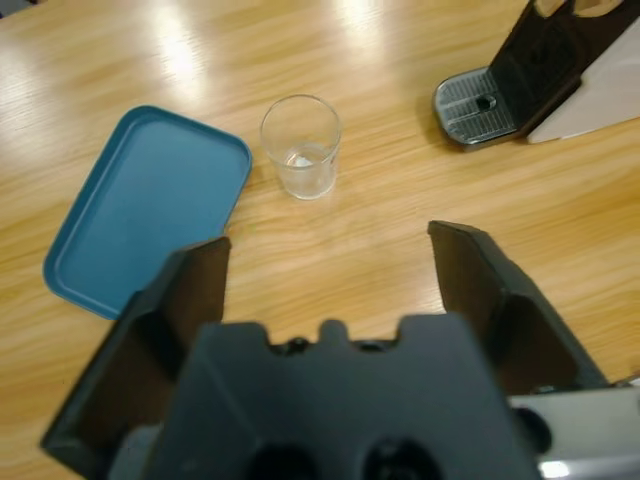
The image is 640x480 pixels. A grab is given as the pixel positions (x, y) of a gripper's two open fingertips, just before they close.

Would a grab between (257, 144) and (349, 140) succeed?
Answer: Yes

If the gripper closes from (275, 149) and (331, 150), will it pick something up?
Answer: No

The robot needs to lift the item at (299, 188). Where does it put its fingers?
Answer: [[257, 150], [347, 133]]

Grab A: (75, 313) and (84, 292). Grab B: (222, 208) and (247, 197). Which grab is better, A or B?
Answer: A

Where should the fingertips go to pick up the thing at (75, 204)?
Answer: [[82, 170], [107, 193]]

